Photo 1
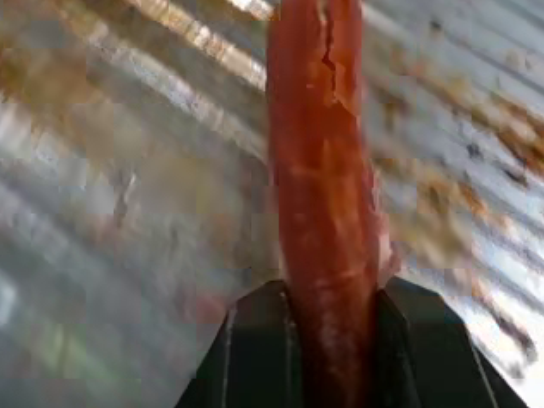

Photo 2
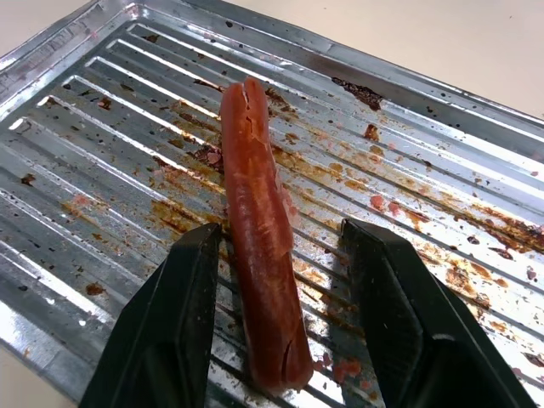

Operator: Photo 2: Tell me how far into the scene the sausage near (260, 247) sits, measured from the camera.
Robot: 8.8 centimetres, roughly.
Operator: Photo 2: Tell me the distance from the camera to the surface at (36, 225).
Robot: 10.5 centimetres from the camera.
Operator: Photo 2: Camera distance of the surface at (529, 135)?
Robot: The depth is 12.1 centimetres.
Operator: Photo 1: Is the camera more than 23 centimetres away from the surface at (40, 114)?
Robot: no
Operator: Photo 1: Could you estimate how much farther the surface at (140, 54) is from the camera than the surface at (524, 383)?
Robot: 2.5 centimetres behind.
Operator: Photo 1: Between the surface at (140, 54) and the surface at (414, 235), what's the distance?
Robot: Looks like 6.7 centimetres.
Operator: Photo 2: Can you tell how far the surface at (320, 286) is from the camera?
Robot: It's 9.9 centimetres away.
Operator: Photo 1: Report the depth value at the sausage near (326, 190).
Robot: That's 8.8 centimetres.
